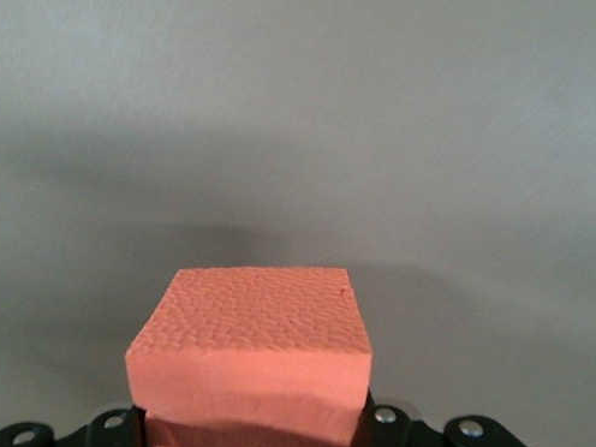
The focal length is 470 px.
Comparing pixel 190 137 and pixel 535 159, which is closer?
pixel 535 159

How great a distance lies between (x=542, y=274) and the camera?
0.771 feet

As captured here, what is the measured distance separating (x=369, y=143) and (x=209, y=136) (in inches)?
3.29

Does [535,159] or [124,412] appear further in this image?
[535,159]

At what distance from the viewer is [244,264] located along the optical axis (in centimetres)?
25.4

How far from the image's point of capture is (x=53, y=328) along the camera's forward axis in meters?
0.277

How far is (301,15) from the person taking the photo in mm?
227

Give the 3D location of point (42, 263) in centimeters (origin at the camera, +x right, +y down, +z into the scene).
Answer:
(-15.0, 2.4, 27.1)

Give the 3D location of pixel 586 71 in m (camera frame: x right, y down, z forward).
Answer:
(0.136, -0.072, 0.215)

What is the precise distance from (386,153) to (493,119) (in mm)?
54

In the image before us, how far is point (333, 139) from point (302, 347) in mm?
136

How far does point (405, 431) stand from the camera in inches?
4.40

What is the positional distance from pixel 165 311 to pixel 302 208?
0.116m

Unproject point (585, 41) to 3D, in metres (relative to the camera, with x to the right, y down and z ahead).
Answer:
(0.134, -0.085, 0.213)

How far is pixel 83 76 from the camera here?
0.247 m

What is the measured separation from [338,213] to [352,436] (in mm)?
141

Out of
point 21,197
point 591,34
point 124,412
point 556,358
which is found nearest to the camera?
point 124,412

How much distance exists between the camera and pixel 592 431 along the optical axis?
0.805 ft

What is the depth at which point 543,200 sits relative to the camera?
0.750 ft

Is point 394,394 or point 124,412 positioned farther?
point 394,394

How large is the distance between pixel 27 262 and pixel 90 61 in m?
0.123

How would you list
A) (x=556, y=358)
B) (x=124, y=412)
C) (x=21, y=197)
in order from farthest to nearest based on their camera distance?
(x=21, y=197) → (x=556, y=358) → (x=124, y=412)

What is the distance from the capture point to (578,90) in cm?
21.7
